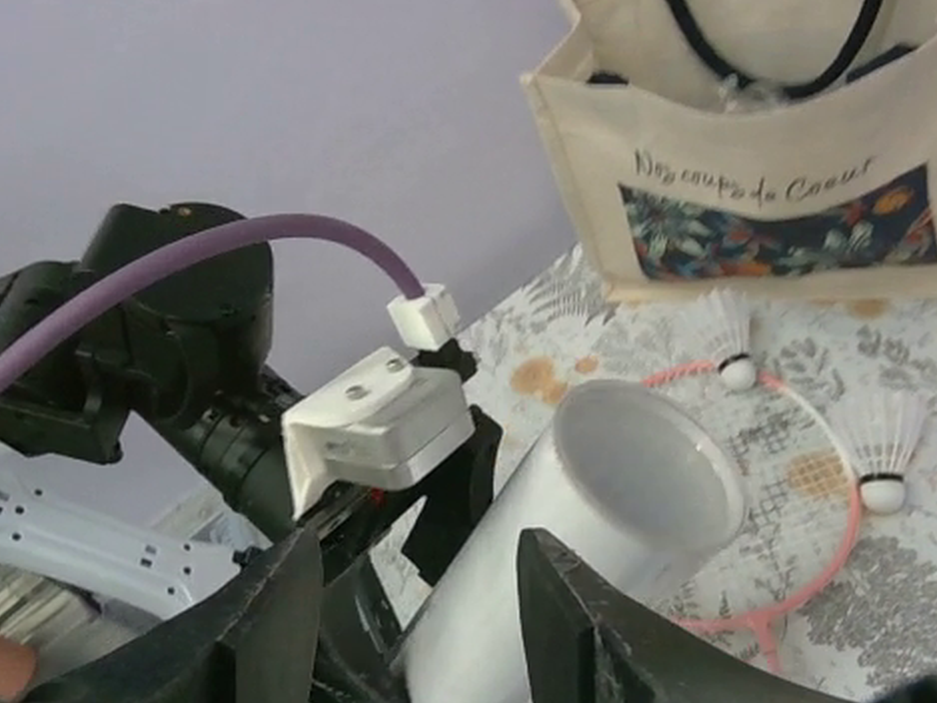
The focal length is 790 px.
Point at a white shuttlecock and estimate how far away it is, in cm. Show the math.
Position in the image: (880, 426)
Endpoints: (861, 492), (887, 392)
Span in pixels = √((887 − 861)² + (492 − 392)²) = 103 px
Physical span ≈ 7.4 cm
Depth = focal length × physical span / span in pixels = 790 × 7.4 / 103 = 56.8 cm
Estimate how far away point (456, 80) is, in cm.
72.7
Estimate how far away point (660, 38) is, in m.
0.650
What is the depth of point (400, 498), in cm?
32.2
